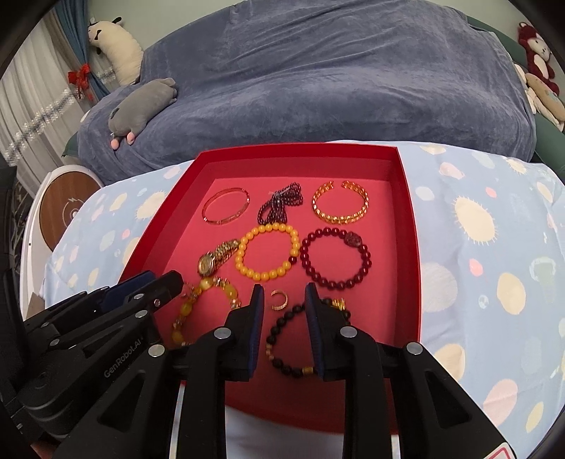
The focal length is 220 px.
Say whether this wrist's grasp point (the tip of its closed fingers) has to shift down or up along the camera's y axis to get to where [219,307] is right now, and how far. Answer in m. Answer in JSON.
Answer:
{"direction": "down", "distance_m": 0.025}

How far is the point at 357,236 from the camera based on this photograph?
18.8cm

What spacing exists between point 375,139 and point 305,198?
1.801ft

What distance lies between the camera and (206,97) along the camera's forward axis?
802 mm

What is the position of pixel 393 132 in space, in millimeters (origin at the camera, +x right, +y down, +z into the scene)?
(361, -345, 590)

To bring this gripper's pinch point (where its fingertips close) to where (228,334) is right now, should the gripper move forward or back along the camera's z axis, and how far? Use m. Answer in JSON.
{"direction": "back", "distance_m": 0.054}

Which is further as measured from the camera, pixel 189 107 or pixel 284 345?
pixel 189 107

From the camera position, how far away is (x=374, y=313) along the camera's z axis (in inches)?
5.99

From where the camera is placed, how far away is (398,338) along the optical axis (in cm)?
12.7

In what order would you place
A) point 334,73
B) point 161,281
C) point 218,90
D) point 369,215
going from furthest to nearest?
point 218,90 → point 334,73 → point 369,215 → point 161,281

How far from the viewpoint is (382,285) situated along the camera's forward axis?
16.3 centimetres

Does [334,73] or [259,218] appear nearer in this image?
[259,218]

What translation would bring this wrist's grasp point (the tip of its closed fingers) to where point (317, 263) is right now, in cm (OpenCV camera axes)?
(2.8, -1.4, 6.0)

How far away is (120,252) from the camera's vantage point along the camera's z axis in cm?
26.1

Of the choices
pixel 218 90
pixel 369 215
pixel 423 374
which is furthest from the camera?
pixel 218 90

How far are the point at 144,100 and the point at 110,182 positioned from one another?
464mm

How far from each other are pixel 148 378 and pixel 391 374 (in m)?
0.085

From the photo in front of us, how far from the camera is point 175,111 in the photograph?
2.554ft

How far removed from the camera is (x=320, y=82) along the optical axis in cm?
60.4

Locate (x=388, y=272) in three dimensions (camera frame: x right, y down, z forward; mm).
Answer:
(88, 29, 168)

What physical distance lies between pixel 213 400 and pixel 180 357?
30mm

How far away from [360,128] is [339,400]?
27.87 inches

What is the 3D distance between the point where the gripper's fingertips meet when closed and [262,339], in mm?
55

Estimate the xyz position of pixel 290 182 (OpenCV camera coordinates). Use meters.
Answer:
(0.009, -0.066, 0.257)

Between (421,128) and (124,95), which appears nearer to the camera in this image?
(421,128)

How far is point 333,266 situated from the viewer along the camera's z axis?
0.185 metres

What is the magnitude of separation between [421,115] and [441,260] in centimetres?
63.8
